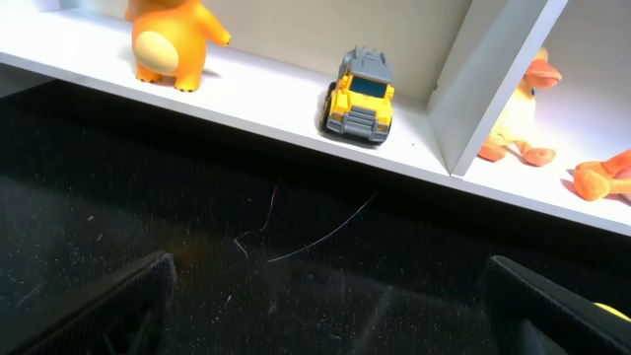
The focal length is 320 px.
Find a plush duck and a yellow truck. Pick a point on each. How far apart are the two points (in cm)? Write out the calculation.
Plush duck: pixel (514, 128), depth ≈ 33.8 cm
Yellow truck: pixel (358, 105), depth ≈ 27.8 cm
Difference in the image plane ≈ 17.6 cm
Depth difference = 33.8 − 27.8 = 6.0 cm
Total distance = √(difference in the image plane² + depth difference²) = √(17.6² + 6.0²) = 18.6 cm
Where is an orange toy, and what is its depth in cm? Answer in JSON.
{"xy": [175, 24], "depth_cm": 28.6}
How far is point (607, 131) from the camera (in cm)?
38.6
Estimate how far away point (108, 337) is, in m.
0.072
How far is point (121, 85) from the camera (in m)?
0.302
